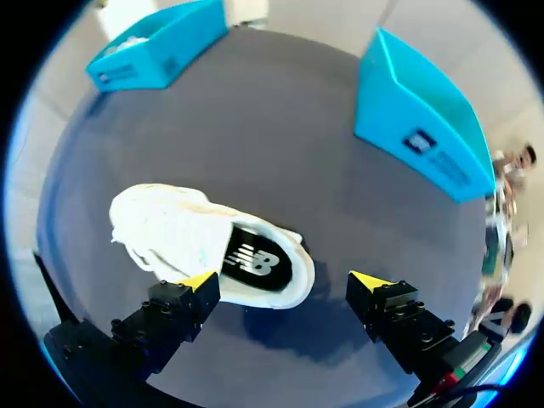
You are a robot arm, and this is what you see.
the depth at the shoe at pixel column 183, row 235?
145 millimeters.
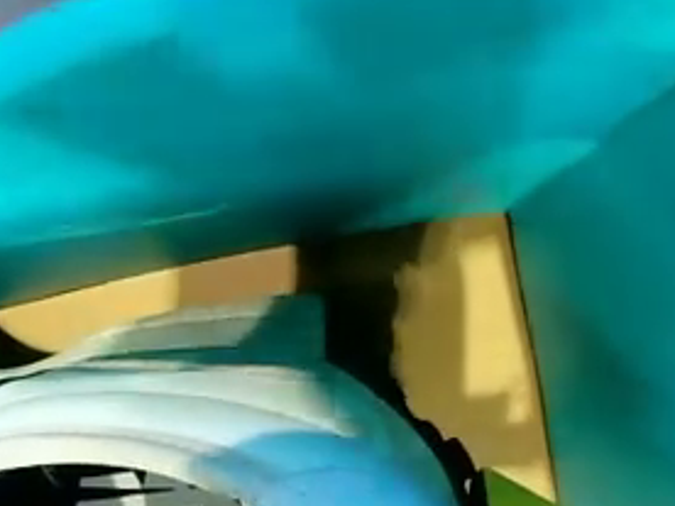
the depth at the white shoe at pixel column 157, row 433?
80 millimeters.
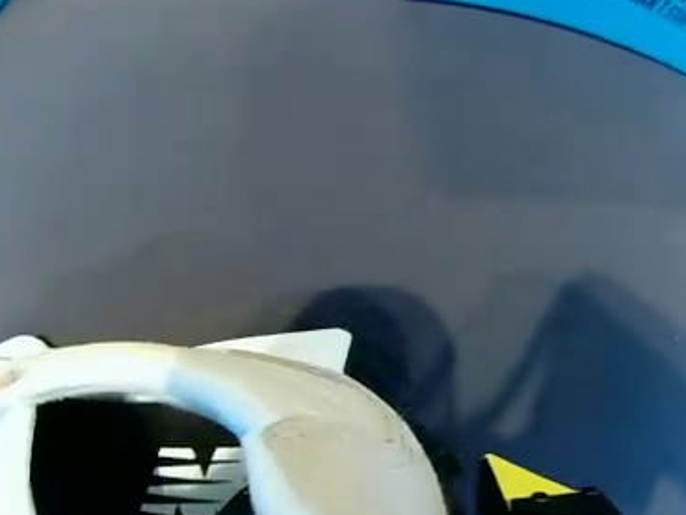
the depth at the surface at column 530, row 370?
152 millimeters.
